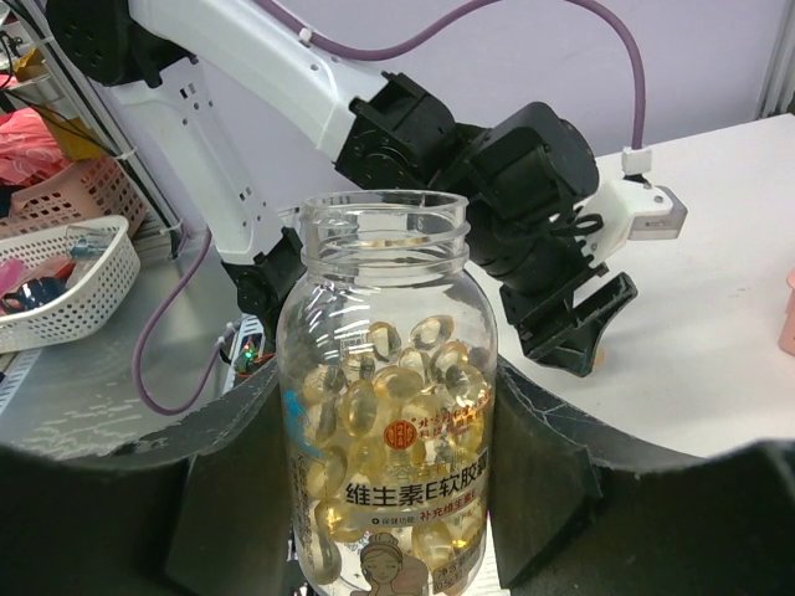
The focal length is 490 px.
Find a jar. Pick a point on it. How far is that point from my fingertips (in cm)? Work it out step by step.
Where the fingertips would meet: at (391, 354), depth ~ 14.9 cm
Jar: at (388, 334), depth ~ 8.9 cm
Ahead = object depth - fingertip depth = 8.9 - 14.9 = -6.0 cm
Right of the fingertips ~ 0.0 cm
Down from the fingertips ~ -1.0 cm
Straight-line distance = sqrt(ahead**2 + right**2 + down**2) = sqrt((-6.0)**2 + 0.0**2 + (-1.0)**2) = 6.1 cm
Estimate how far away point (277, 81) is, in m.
0.331
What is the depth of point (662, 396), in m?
0.451
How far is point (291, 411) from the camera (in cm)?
10.0
